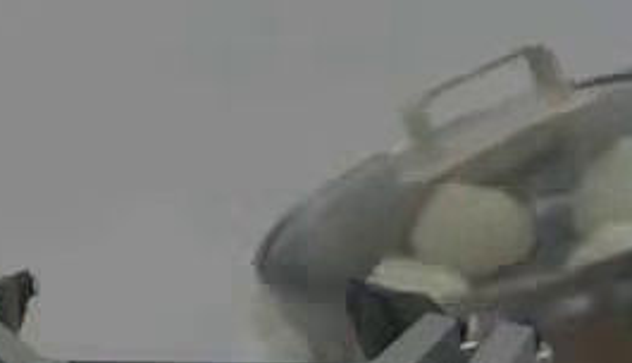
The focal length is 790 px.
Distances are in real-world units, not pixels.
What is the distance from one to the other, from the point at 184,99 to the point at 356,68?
160mm

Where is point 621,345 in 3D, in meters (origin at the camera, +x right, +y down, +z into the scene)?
(0.107, 0.058, 0.318)

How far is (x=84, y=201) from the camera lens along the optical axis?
2.246 ft

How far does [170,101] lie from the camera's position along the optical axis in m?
0.693

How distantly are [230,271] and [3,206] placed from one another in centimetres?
21.3

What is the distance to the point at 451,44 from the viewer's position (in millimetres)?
742

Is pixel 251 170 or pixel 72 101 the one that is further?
pixel 251 170

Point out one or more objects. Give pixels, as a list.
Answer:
- covered steamer (597,263)

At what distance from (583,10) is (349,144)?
0.246 m

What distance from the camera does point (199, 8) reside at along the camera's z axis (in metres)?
0.688

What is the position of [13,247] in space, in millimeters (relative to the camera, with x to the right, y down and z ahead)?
(-267, 60, 668)

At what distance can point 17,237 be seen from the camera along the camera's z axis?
26.31 inches

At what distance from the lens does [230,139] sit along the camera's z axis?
712 mm

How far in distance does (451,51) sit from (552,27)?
0.096m

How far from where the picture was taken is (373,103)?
2.434ft

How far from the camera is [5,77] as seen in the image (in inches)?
25.64
